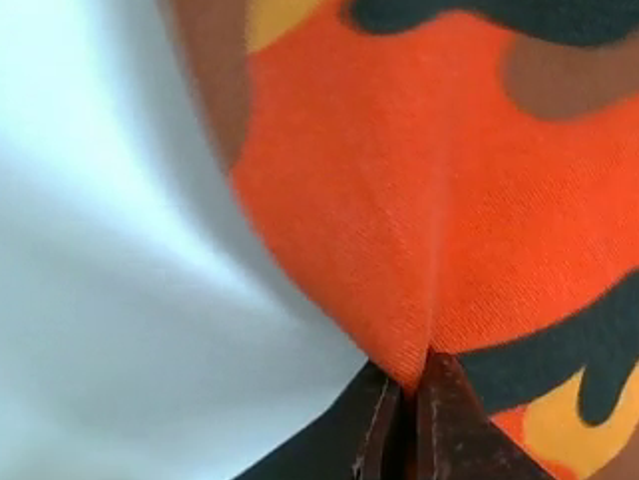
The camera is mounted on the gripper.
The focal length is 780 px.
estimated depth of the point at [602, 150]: 15cm
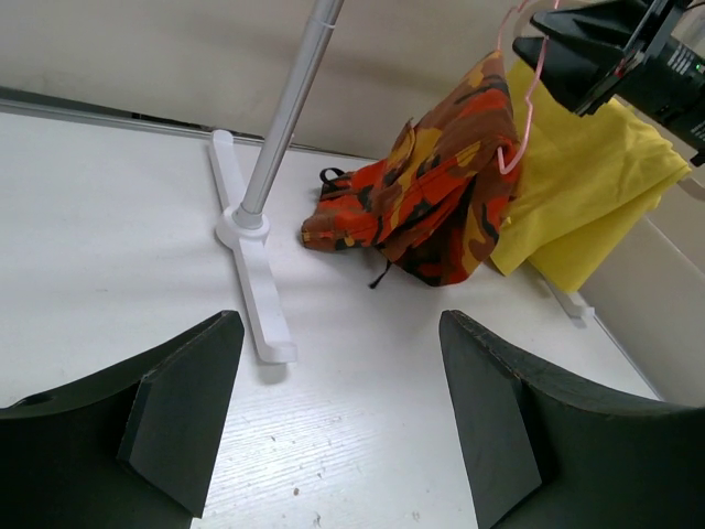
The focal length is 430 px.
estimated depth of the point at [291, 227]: 56cm
